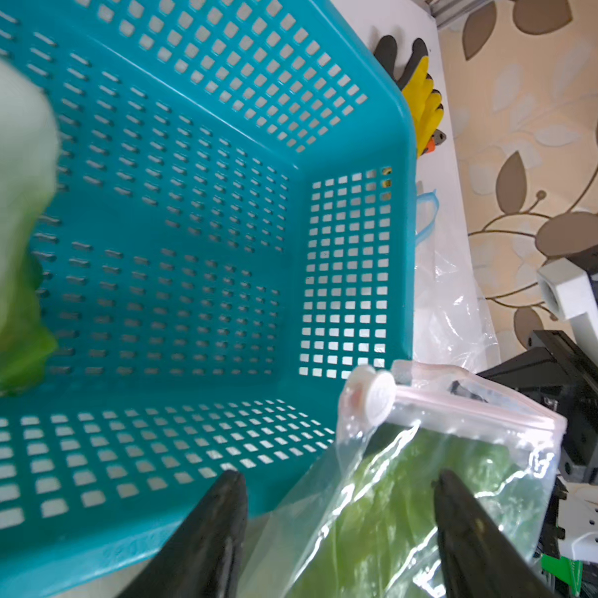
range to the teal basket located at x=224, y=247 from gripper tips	207 mm
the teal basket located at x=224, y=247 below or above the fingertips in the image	above
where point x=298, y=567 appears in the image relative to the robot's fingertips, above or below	below
